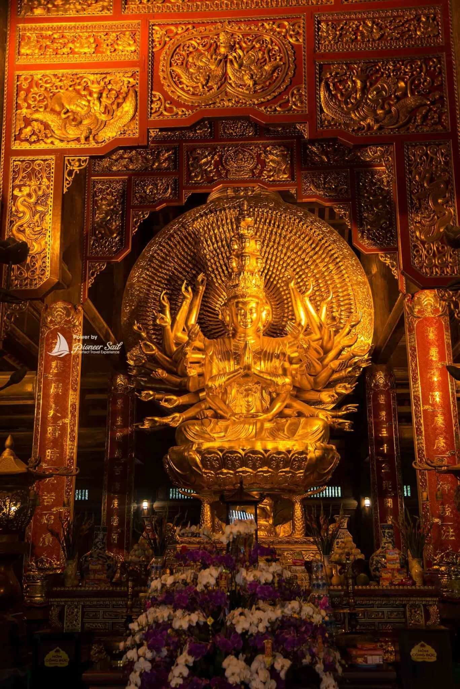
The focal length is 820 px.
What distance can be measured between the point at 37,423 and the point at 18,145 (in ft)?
6.91

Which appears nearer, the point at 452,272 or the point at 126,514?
the point at 452,272

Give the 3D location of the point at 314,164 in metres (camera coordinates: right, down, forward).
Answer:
(0.70, -1.50, 6.84)

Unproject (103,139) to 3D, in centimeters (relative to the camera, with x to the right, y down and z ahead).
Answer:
(-94, -152, 612)

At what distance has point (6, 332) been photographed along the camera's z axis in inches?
228

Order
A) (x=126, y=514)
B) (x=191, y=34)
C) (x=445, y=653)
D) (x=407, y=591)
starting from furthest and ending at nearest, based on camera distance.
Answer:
1. (x=126, y=514)
2. (x=191, y=34)
3. (x=407, y=591)
4. (x=445, y=653)

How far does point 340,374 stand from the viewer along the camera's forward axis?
6.84m

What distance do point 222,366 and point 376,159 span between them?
6.95ft

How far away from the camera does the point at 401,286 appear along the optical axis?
6.07 meters

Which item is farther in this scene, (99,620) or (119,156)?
(119,156)

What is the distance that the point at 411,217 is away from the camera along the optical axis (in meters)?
5.93

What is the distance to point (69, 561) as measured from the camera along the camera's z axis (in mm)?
5422

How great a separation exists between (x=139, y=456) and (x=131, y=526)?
29.4 inches

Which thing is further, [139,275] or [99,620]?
[139,275]

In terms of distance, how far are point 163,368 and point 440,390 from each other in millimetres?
2308

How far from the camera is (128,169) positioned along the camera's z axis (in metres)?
6.86

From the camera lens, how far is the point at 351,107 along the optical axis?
6.04m

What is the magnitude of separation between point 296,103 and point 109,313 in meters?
2.92

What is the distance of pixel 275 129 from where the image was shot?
648 cm

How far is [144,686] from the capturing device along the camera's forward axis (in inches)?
118

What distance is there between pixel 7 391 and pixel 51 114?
3.22m

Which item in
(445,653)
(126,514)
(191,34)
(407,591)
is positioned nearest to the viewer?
(445,653)

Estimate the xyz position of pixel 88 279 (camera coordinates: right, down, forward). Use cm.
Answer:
(-111, -51, 642)
